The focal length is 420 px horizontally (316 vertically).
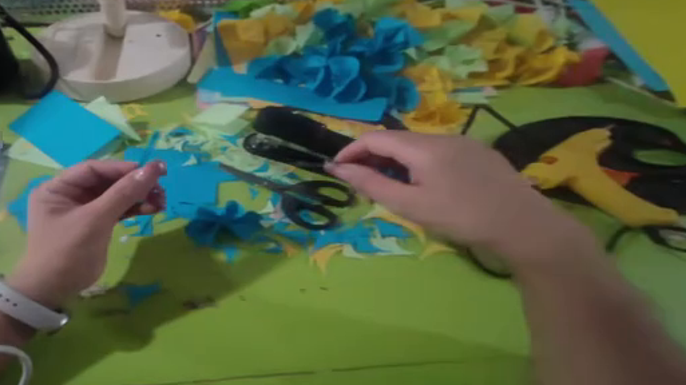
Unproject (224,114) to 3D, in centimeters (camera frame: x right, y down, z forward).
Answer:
(-12.3, -11.3, 44.3)

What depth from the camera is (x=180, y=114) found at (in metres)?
0.434

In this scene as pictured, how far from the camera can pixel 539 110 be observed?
1.827 ft

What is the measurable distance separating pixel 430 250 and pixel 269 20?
40.0 centimetres

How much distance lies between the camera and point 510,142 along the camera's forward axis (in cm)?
50.8

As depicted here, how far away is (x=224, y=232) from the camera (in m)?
0.341

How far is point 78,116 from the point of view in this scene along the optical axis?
0.375 metres

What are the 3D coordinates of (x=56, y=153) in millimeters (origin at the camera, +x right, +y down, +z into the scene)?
(-278, -56, 355)

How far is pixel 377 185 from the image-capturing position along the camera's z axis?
0.278 meters

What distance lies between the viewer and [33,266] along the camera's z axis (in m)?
0.199

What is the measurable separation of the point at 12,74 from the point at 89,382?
1.459ft

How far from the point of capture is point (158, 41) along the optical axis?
460mm

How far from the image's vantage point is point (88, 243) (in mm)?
214

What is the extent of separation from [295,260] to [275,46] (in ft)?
1.108

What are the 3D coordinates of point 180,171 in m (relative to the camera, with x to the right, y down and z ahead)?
(-0.150, -0.028, 0.378)

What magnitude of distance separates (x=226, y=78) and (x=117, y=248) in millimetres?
297
